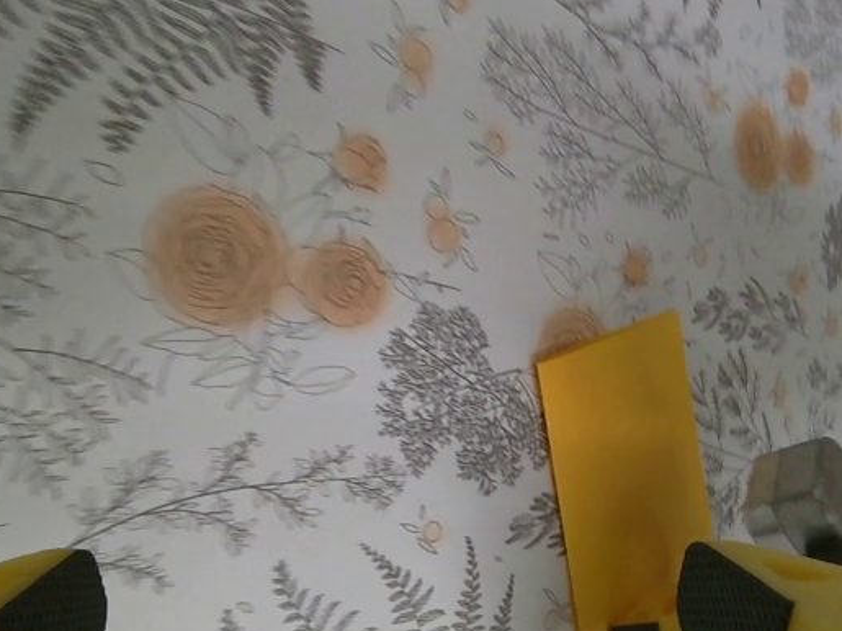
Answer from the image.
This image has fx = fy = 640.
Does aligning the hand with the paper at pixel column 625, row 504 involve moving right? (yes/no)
Yes.
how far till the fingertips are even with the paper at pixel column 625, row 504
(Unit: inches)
Approx. 5.3 in.
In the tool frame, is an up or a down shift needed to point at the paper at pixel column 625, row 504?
Down.
